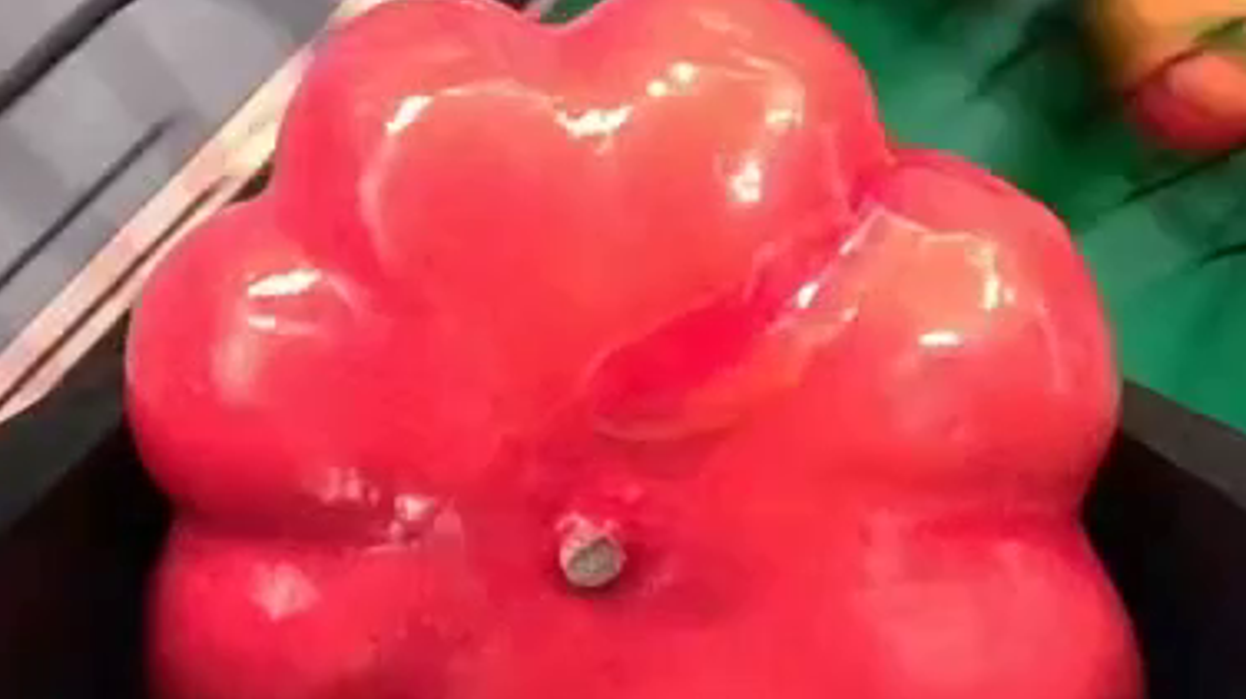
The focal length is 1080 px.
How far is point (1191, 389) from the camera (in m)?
0.289
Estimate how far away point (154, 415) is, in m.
0.077
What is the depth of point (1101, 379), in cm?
7.5
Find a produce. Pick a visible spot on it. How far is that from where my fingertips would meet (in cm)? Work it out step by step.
Where the fingertips would meet: at (593, 387), depth ≈ 11.0 cm
Produce: at (624, 392), depth ≈ 7.3 cm
Forward = object depth − fingertip depth = 7.3 − 11.0 = -3.7 cm
Right of the fingertips ≈ -0.1 cm
Down from the fingertips ≈ -0.6 cm
Distance = √(forward² + right² + down²) = √((-3.7)² + (-0.1)² + (-0.6)²) = 3.7 cm
